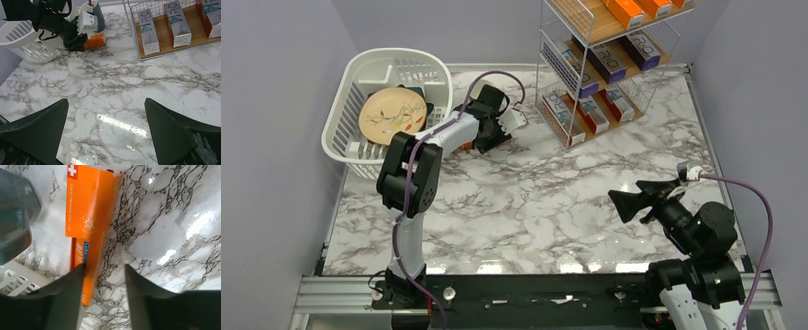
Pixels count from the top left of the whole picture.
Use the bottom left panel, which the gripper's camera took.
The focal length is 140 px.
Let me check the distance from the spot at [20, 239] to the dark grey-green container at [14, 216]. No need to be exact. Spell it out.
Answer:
forty-four millimetres
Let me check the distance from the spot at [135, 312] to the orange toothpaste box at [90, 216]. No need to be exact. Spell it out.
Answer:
seventy-seven millimetres
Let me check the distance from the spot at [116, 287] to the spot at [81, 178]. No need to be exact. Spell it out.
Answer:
one hundred forty-two millimetres
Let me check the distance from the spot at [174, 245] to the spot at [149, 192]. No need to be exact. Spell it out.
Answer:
fifty-seven millimetres
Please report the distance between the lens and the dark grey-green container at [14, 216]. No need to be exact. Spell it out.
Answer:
one hundred twenty-one millimetres
